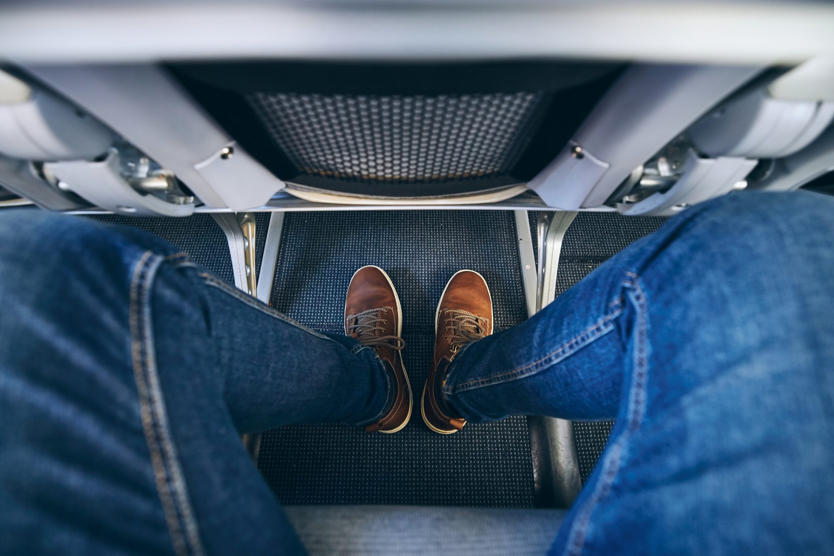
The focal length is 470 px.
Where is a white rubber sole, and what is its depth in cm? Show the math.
Location: (398, 352)
Opposite edges: (376, 266), (406, 424)
Size in the image = sqrt((406 - 376)^2 + (424 - 266)^2) = 161 px
True size ≈ 28.6 cm
Depth = focal length * true size / size in the image = 470 * 28.6 / 161 = 83.5 cm
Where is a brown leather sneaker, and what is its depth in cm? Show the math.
Location: (381, 336)
Opposite edges: (365, 267), (399, 429)
Size in the image = sqrt((399 - 365)^2 + (429 - 267)^2) = 166 px
True size ≈ 28.4 cm
Depth = focal length * true size / size in the image = 470 * 28.4 / 166 = 80.4 cm
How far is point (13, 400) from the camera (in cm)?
33.7
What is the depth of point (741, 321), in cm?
37.7
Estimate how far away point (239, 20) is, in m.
0.309
